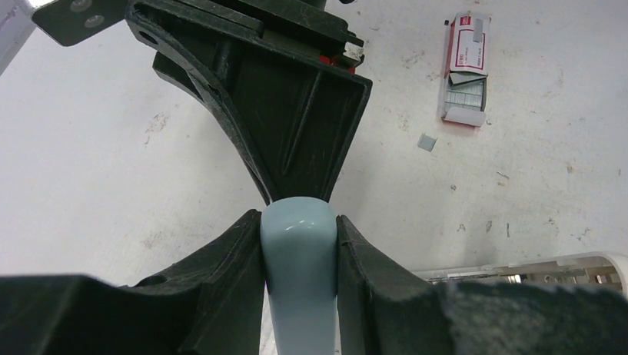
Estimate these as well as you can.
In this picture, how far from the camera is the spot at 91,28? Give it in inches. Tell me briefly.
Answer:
6.8 inches or so.
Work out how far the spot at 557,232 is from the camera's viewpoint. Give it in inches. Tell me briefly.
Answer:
Roughly 11.4 inches from the viewpoint.
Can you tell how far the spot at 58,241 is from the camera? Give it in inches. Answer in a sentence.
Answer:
The depth is 12.2 inches.
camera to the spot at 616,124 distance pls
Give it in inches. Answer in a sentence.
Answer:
That's 12.5 inches.
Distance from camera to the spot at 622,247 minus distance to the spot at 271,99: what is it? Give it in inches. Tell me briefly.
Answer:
Roughly 5.2 inches farther from the camera.
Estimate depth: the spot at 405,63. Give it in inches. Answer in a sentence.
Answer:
That's 13.8 inches.
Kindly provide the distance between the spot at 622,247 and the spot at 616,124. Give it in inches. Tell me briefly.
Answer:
Just about 4.7 inches.
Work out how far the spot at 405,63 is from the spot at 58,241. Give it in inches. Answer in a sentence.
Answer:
The distance is about 15.2 inches.
